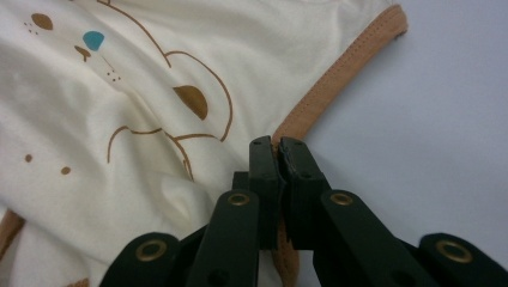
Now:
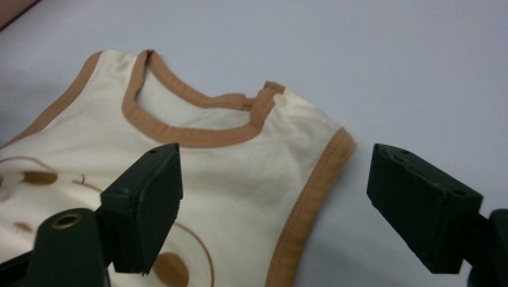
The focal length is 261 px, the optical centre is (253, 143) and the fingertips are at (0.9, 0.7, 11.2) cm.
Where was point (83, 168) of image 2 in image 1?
out of view
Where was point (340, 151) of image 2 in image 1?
[392, 24]
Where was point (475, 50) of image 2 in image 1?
out of view
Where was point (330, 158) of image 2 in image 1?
[378, 29]
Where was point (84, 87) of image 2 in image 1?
out of view
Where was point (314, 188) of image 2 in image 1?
[352, 57]
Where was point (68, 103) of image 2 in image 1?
out of view
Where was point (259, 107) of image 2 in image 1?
out of view
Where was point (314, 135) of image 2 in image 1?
[366, 6]
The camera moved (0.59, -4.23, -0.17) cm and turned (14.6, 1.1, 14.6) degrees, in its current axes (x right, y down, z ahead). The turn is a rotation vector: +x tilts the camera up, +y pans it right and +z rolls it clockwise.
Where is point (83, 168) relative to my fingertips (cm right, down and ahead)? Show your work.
Match in image 1: out of view, so can't triangulate
Depth ≈ 15.9 cm
Right of the camera = (x - centre x) · depth / focal length = (83 - 253) · 15.9 / 261 = -10.4 cm
Down from the camera = (y - centre y) · depth / focal length = (168 - 143) · 15.9 / 261 = 1.5 cm
From the fingertips = (right, down, depth) - fingertips = (-10.4, 1.5, 15.9) - (0.9, 0.7, 11.2) = (-11.3, 0.8, 4.7) cm
Would the fingertips close on that exact spot? no
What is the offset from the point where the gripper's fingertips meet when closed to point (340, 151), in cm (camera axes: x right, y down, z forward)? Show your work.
Match in image 1: (392, 24)
Lens distortion: small
Without the rotation = (392, 24) rotated by (-14.6, -1.1, -14.6) degrees = (351, 71)
Disparity in y = 71 - 151 = -80 px
Pixels from centre = 71 - 143 = -72 px
Depth = (focal length · move down - pixels from centre · move ahead) / disparity = (261 · (-4.23) - (-72) · (-0.17)) / (-80) = (-1104.03 - 12.24) / (-80) = -1116.27 / (-80) = 14.0 cm
Right of the camera = (x - centre x) · depth / focal length = (340 - 253) · 14.0 / 261 = 4.7 cm
Down from the camera = (y - centre y) · depth / focal length = (151 - 143) · 14.0 / 261 = 0.4 cm
From the fingertips = (right, down, depth) - fingertips = (4.7, 0.4, 14.0) - (0.9, 0.7, 11.2) = (3.8, -0.3, 2.8) cm
Would the fingertips close on that exact spot? no
